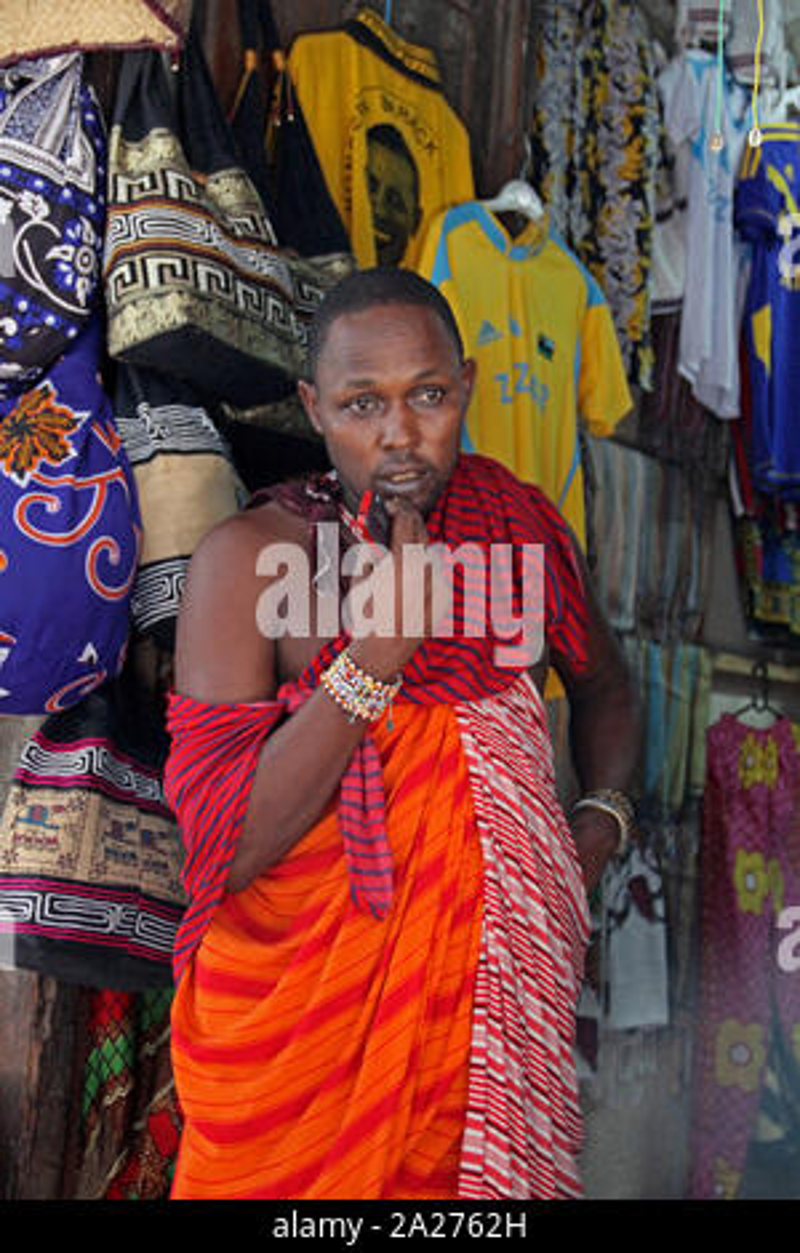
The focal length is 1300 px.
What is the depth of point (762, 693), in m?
4.750
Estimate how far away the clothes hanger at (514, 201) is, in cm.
333.6
